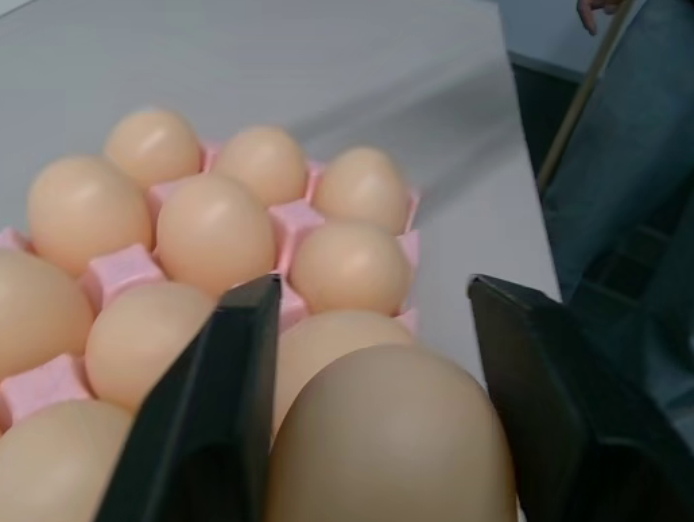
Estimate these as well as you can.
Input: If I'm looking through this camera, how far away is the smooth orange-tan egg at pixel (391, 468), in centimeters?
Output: ~7.2 centimeters
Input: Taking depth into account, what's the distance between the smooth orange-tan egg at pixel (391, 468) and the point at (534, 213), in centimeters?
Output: ~24.1 centimeters
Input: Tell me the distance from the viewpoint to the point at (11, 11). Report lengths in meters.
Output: ~0.395 meters
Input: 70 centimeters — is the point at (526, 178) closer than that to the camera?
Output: yes
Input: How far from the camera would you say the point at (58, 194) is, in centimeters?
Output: ~16.8 centimeters
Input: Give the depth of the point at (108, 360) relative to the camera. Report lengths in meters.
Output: ~0.126 meters
